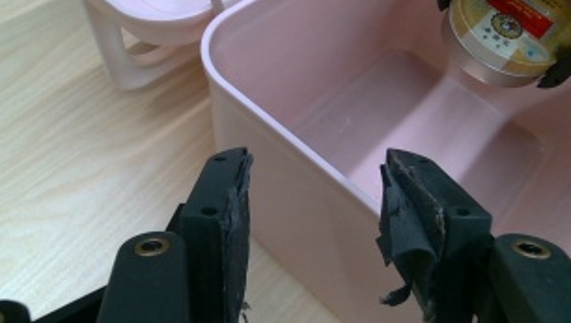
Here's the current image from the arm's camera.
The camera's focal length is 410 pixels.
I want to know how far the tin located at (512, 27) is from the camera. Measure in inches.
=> 8.8
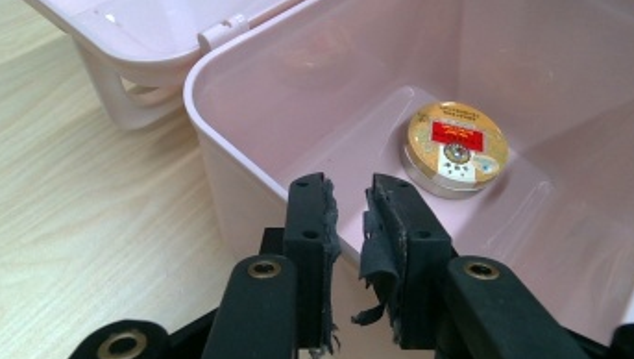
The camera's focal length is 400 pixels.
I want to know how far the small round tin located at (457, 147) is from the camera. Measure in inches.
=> 10.7
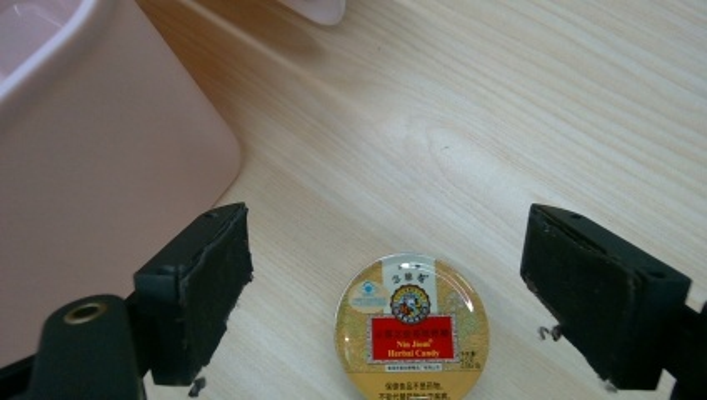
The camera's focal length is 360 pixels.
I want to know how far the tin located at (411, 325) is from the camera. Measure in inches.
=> 6.4
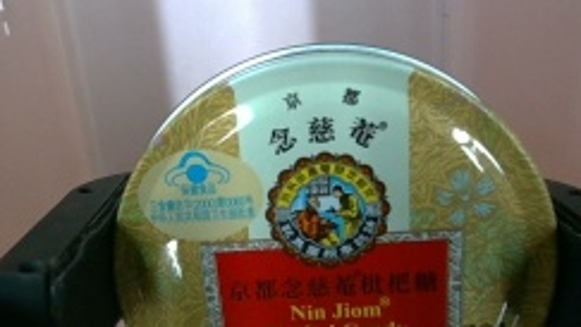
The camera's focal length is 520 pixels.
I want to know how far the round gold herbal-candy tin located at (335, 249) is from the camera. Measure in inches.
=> 2.7
